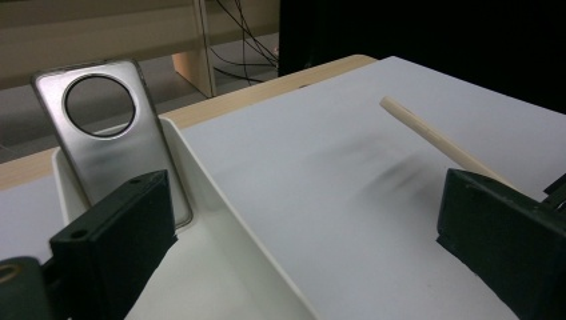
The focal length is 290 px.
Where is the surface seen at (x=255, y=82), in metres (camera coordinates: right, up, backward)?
(-0.188, 0.541, -2.006)

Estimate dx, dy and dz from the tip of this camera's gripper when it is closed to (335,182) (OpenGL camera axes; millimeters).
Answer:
(54, -19, -235)

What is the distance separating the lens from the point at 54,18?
1208mm

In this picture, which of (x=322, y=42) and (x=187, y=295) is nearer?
(x=187, y=295)

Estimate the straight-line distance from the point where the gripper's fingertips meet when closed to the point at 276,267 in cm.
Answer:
7.2

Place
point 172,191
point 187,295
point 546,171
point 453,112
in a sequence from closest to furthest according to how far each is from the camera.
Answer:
point 187,295 < point 172,191 < point 546,171 < point 453,112

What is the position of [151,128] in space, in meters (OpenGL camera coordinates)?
(-0.122, 0.029, -0.269)

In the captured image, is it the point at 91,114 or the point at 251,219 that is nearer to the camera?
the point at 251,219

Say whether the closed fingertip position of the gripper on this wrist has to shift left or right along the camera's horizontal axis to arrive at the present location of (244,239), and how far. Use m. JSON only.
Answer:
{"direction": "left", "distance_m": 0.035}

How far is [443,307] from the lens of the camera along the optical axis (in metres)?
0.237

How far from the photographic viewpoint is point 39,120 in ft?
5.407

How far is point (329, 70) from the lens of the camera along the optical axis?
0.654 m

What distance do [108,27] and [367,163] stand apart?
4.823ft

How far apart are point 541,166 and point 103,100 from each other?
6.947 ft

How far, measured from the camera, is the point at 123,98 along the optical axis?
1.861 metres

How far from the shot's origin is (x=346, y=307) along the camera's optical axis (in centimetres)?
23.6

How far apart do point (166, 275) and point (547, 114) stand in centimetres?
61.0

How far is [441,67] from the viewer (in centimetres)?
107.3

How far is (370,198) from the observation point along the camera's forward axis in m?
0.329

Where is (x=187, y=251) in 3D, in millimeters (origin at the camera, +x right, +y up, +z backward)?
(-89, -85, -270)

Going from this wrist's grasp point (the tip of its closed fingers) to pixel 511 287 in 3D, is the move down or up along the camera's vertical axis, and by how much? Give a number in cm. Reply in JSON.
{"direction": "down", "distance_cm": 2.4}

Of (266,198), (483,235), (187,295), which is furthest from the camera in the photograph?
(266,198)

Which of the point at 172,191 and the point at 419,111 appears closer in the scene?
the point at 172,191

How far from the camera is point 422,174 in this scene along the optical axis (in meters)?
0.363

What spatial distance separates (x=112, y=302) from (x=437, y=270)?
0.274 metres

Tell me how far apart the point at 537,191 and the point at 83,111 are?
2073 millimetres

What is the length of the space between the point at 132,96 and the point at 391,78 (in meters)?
0.492
